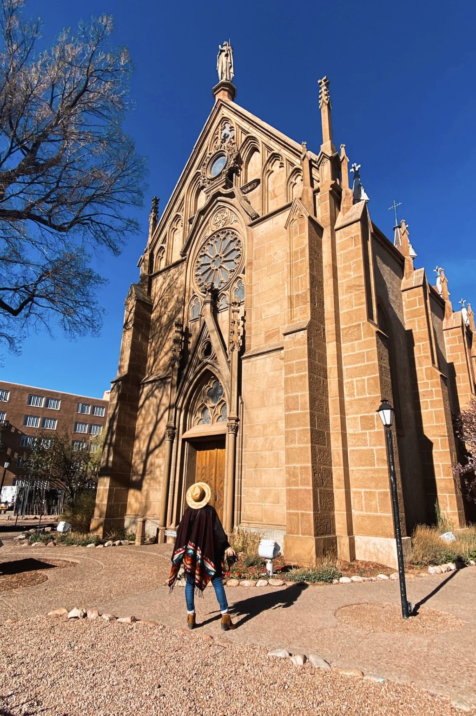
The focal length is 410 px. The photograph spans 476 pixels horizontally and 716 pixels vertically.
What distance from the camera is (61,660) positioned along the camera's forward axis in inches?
154

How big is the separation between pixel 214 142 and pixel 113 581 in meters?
16.3

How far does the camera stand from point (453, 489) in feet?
40.7

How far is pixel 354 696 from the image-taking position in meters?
3.25

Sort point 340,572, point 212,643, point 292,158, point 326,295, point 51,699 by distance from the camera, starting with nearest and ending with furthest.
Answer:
point 51,699
point 212,643
point 340,572
point 326,295
point 292,158

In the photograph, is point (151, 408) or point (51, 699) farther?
point (151, 408)

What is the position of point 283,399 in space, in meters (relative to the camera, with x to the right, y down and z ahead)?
(1.18, 1.07, 10.70)

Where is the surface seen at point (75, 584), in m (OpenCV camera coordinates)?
(-2.83, 3.93, 7.14)

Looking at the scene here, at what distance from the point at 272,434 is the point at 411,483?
498cm

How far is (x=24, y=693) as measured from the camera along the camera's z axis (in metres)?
3.27

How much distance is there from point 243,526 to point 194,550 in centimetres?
580

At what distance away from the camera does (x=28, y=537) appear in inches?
515

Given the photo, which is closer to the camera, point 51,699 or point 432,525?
point 51,699

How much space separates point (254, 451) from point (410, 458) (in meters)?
5.26

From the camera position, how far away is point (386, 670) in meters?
3.73

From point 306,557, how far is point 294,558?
271mm

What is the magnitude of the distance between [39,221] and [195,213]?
236 inches

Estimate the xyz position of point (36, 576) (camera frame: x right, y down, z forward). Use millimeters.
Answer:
(-3784, 4117, 7734)

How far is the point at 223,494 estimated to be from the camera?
11.8 metres

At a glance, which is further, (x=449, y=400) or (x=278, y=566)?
(x=449, y=400)

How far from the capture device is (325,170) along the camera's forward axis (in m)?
12.1

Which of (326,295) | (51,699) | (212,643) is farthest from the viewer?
(326,295)

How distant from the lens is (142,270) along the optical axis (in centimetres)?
1822
